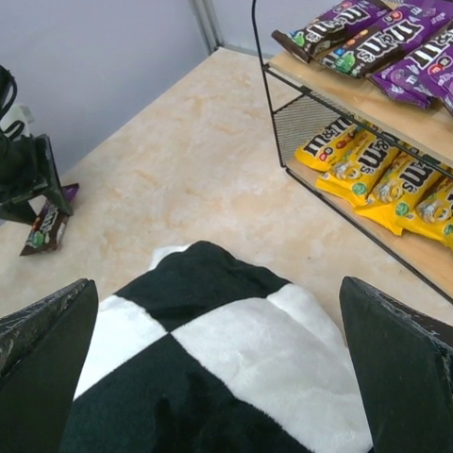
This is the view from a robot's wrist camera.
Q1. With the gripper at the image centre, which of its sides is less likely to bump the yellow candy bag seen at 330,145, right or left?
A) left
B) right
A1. A)

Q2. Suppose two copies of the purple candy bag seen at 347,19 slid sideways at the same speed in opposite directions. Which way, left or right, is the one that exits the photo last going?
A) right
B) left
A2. B)

